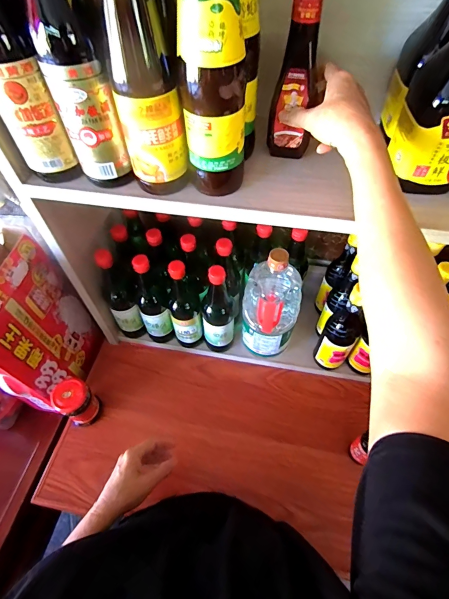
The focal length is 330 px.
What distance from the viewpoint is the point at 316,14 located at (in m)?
0.345

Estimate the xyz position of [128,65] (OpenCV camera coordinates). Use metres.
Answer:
(-0.093, -0.227, 0.323)

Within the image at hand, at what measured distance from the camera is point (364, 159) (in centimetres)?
31.4

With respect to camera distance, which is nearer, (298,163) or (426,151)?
(426,151)

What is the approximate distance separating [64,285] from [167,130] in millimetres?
442

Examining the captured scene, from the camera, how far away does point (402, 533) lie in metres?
0.194

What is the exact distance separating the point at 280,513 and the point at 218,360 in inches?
12.86

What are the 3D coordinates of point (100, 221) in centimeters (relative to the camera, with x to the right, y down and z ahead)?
(-24.0, -15.0, 64.5)

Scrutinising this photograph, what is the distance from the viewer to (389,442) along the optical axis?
238mm

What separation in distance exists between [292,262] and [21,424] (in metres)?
0.715

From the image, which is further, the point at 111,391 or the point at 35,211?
the point at 111,391

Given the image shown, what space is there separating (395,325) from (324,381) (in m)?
0.485

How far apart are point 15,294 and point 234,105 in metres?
0.456

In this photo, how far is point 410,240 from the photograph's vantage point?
0.290 m

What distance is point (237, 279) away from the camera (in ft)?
2.319

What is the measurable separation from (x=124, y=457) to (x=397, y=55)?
2.238 feet

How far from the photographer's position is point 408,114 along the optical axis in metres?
0.379

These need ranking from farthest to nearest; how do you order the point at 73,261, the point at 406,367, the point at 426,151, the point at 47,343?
the point at 47,343 > the point at 73,261 > the point at 426,151 > the point at 406,367

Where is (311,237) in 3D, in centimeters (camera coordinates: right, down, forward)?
(20.0, -14.2, 76.4)

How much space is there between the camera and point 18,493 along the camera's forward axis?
717 millimetres

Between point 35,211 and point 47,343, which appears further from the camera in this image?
point 47,343

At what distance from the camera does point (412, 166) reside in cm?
38.9

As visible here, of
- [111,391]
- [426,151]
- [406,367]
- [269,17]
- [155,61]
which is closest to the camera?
[406,367]
